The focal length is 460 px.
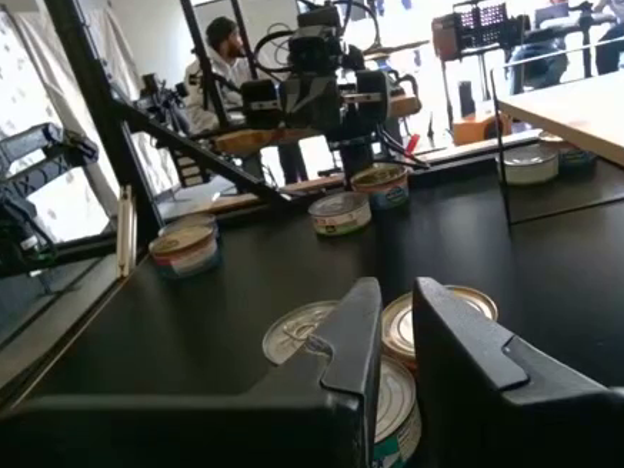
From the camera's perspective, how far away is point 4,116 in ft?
5.861

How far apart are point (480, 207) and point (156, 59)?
2783mm

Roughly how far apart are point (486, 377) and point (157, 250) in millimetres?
639

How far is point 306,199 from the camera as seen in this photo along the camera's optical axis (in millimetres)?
801

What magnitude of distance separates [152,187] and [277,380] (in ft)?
2.479

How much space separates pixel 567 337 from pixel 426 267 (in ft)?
0.591

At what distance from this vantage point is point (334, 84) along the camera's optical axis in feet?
1.776

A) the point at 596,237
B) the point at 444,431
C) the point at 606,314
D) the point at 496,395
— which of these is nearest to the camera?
the point at 496,395

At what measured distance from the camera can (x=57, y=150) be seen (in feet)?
2.444

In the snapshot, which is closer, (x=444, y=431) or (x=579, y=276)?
(x=444, y=431)

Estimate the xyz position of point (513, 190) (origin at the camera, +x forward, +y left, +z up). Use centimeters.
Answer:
(62.5, -28.4, 6.1)

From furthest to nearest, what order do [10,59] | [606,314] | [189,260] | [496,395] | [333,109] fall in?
1. [10,59]
2. [189,260]
3. [333,109]
4. [606,314]
5. [496,395]

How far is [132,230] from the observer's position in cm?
71.8

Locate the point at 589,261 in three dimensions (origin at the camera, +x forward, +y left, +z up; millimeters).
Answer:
(420, -267, -27)

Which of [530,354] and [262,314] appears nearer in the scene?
[530,354]

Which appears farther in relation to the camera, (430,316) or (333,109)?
(333,109)

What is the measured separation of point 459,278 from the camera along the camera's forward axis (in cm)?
45.9

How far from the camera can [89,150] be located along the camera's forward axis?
767mm

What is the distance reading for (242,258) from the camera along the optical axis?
2.188 ft

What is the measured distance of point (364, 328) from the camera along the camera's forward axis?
7.7 cm

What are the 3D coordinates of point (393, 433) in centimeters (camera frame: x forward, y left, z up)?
(26.3, -4.7, -11.4)

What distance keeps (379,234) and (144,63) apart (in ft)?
9.041

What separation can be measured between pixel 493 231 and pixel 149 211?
1.713 feet
